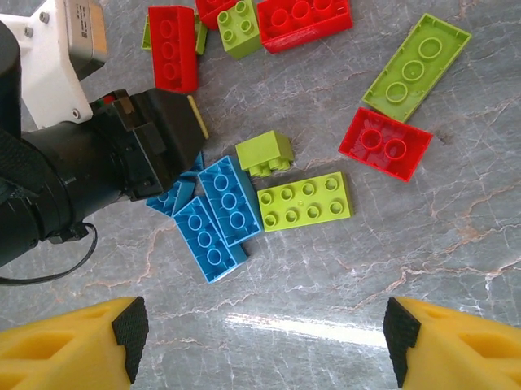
What up/down adjustment of the end effector, in its own frame, centers it on the lime green lego at (x=435, y=42)? Tell me briefly. Target offset 7.1 cm up.
What's the lateral misalignment of the blue brick at (x=226, y=184) relative to the jaws? Tell me briefly. About 3.0 cm left.
How far does the lime brick at (x=264, y=153) sit from the gripper fingertips? Tell me briefly. It measures 14.3 cm.
How much reach is still needed along the approach axis to get level with the lime green lego at (x=435, y=42)? Tell me briefly. Estimated 15.1 cm.
Tool tip moves 9.5 cm along its heading. Still short of the blue brick at (x=226, y=184) afterwards? yes
